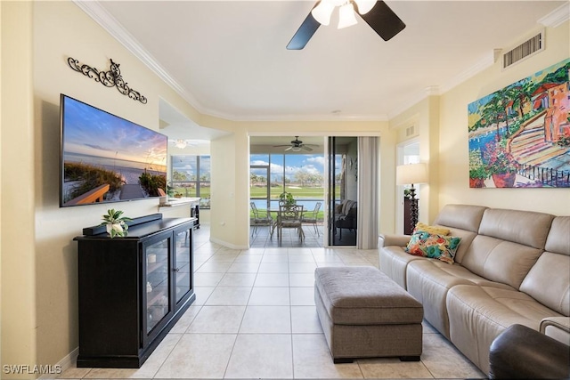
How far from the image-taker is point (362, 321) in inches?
69.4

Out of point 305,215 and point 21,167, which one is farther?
point 305,215

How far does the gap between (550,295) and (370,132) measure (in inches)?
147

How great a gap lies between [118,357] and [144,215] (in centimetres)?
128

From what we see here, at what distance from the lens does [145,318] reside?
1824 mm

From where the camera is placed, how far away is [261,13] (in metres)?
1.99

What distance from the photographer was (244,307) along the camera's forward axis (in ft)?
8.61

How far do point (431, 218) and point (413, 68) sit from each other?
2.03 meters

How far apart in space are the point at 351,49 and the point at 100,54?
7.51ft

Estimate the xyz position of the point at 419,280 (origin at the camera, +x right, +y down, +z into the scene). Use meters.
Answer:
(1.24, 0.83, 2.23)

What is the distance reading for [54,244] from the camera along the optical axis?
1620 millimetres

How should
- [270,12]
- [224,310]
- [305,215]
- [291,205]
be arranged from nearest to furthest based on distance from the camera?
[270,12]
[224,310]
[291,205]
[305,215]

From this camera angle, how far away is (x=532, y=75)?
2.19 metres

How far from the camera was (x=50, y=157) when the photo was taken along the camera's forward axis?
1.58 metres

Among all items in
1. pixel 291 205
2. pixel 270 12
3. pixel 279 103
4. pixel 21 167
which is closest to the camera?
pixel 21 167

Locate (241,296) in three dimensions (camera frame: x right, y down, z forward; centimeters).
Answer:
(-51, 127, 288)

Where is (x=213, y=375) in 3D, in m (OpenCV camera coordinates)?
(-0.49, 1.28, 1.68)

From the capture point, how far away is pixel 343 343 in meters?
1.77

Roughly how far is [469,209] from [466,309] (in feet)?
4.76

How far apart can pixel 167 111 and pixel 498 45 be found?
13.1ft

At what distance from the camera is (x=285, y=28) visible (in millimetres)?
2182

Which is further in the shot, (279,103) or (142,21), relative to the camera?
(279,103)

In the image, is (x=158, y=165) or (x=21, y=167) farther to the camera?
(x=158, y=165)
